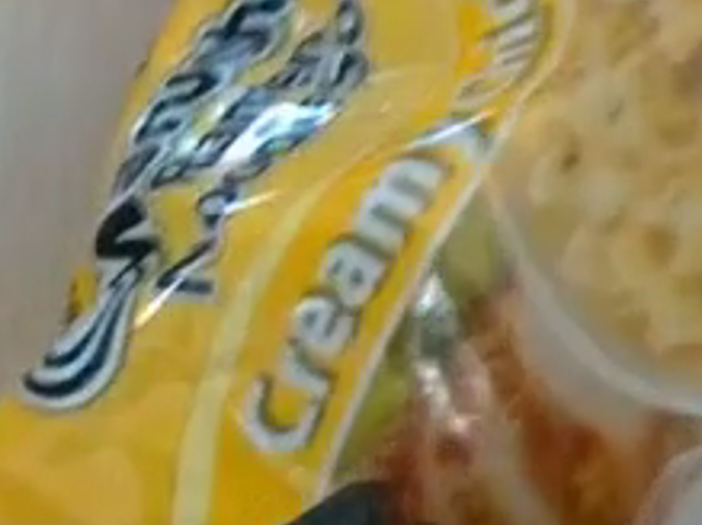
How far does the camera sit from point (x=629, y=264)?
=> 0.104 metres
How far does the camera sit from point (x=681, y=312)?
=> 0.102 metres
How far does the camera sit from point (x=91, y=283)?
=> 0.138 metres
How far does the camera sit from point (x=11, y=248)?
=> 0.214 metres
